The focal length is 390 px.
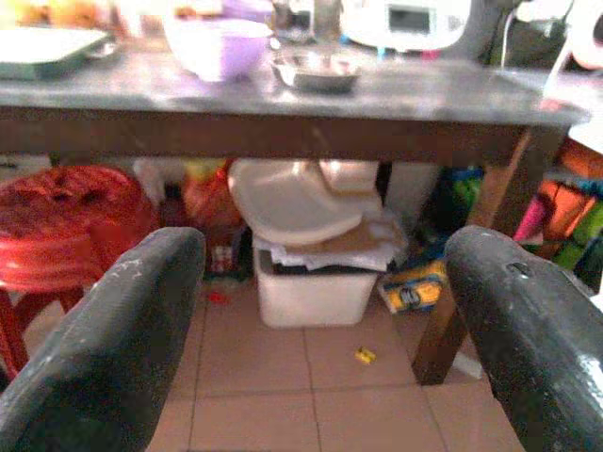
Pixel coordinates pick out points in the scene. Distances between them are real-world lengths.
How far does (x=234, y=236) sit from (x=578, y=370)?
1143 millimetres

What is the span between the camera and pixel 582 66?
83.0cm

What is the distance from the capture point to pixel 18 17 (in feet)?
2.276

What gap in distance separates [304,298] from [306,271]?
0.307 feet

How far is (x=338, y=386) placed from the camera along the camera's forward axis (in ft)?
3.127

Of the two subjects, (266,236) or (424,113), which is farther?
(266,236)

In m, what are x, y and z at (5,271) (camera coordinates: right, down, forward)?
(-0.505, 0.082, 0.643)

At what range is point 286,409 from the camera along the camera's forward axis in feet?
2.961

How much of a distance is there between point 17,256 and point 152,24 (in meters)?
0.462

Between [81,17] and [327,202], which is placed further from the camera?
[327,202]

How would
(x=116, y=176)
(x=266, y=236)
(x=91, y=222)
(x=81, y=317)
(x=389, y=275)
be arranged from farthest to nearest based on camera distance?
(x=389, y=275) > (x=266, y=236) > (x=116, y=176) > (x=91, y=222) > (x=81, y=317)

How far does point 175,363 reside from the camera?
79 mm

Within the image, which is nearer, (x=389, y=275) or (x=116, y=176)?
(x=116, y=176)

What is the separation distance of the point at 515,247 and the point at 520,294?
0.018m

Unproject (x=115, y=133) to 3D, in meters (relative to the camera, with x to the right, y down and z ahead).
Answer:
(-0.241, -0.115, 0.487)

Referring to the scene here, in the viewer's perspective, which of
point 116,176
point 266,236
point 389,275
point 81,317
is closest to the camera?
point 81,317

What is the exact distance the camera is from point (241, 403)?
0.907 metres

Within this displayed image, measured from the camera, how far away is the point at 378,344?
106.1 cm

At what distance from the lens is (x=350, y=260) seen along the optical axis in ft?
3.167

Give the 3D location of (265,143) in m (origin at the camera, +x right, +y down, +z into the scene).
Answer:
(-0.054, -0.110, 0.526)

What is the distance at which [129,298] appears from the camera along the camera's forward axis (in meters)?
0.066

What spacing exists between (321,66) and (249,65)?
0.397ft

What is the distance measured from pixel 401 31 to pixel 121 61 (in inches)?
22.49
